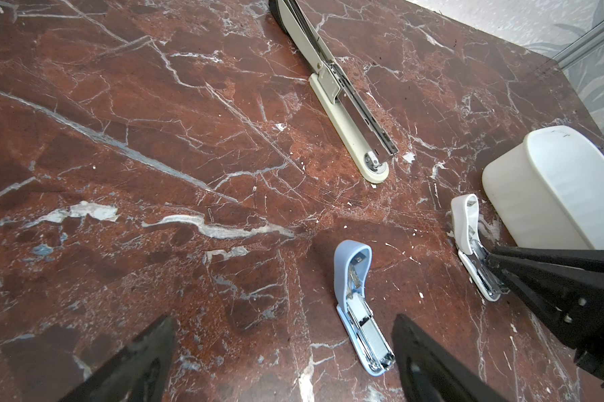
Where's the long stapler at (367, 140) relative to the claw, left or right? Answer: right
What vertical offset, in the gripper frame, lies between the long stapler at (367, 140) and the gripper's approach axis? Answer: 2.9 cm up
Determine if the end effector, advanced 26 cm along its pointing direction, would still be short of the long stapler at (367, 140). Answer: no
